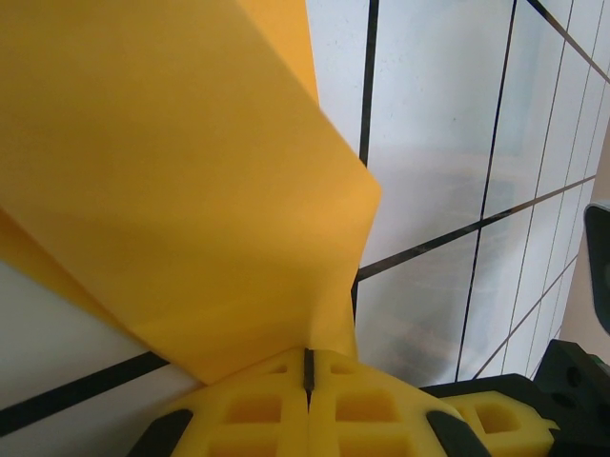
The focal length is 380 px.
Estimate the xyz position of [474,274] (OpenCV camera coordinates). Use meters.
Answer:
(0.085, 0.022, 0.186)

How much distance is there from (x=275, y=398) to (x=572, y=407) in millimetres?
103

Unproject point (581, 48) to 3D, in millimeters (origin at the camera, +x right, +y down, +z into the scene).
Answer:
(194, -127, 260)

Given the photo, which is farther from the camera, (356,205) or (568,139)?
(568,139)

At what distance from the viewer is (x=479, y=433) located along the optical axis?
106 millimetres

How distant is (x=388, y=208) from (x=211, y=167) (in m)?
0.07

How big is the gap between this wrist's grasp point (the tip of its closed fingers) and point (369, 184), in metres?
0.05

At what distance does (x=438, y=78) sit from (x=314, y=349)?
0.303 ft

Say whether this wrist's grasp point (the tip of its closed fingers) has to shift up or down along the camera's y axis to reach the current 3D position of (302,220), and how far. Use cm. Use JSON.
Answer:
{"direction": "up", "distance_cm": 3.6}

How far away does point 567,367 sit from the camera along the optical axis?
0.422 feet

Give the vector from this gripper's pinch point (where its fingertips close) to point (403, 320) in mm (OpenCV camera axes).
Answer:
(35, -2, 43)

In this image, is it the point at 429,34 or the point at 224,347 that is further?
the point at 429,34

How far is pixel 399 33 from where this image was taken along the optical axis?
10.0 centimetres

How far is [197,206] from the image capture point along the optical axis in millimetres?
60

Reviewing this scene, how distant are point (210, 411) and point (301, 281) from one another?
0.101 ft

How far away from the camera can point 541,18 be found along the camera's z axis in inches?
7.23

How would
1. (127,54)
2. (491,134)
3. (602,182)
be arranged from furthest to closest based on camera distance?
1. (602,182)
2. (491,134)
3. (127,54)

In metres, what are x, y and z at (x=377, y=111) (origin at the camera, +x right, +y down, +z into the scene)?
(0.020, -0.031, 0.099)

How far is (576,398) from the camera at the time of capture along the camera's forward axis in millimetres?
120

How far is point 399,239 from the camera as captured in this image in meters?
0.12

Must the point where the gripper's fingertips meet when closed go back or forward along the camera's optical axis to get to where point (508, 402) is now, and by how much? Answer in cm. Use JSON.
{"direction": "forward", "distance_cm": 2.1}

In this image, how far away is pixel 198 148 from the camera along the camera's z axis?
5.8 centimetres

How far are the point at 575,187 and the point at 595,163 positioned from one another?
0.10 metres

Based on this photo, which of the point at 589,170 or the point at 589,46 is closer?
the point at 589,46

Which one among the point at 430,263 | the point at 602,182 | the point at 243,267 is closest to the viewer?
the point at 243,267

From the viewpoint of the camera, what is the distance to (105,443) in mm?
62

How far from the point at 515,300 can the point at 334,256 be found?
0.766 ft
